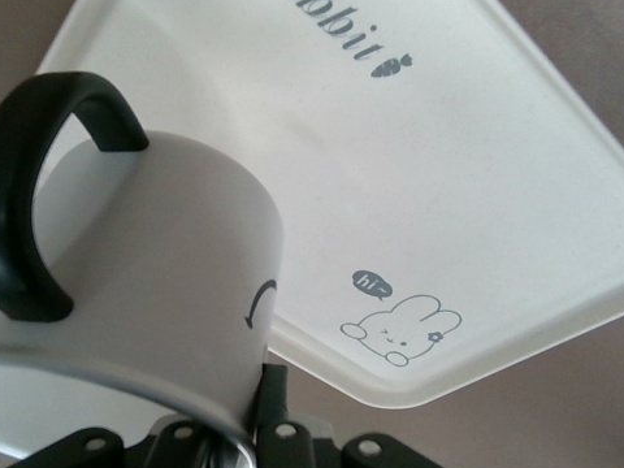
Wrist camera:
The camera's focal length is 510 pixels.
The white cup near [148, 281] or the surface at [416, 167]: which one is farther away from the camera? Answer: surface at [416, 167]
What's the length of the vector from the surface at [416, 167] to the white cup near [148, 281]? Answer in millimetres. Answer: 158
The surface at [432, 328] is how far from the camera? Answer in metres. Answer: 0.317
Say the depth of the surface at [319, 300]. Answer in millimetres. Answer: 306
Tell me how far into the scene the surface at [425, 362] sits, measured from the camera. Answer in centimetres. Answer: 34.1
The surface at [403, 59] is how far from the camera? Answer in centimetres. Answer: 20.7
